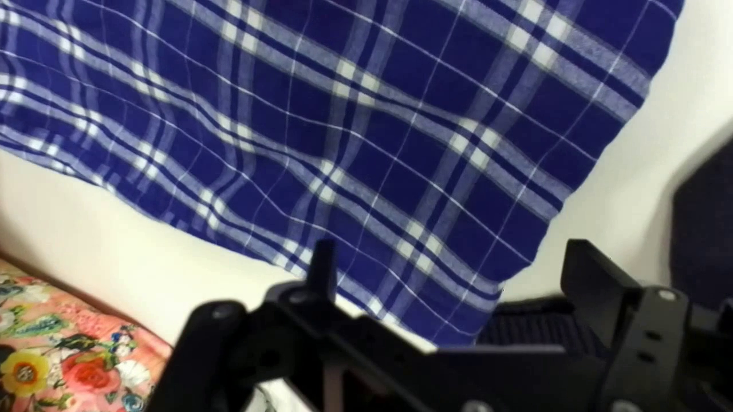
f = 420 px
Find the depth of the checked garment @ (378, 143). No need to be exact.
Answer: 25 centimeters
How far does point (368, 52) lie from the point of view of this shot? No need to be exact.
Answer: 22 centimeters
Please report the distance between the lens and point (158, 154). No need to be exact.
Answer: 32 centimeters
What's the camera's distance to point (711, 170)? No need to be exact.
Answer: 21 centimeters
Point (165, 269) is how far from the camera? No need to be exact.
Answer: 40 centimeters
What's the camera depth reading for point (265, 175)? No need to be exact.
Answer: 28 centimeters
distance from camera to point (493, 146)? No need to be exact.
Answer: 23 centimeters
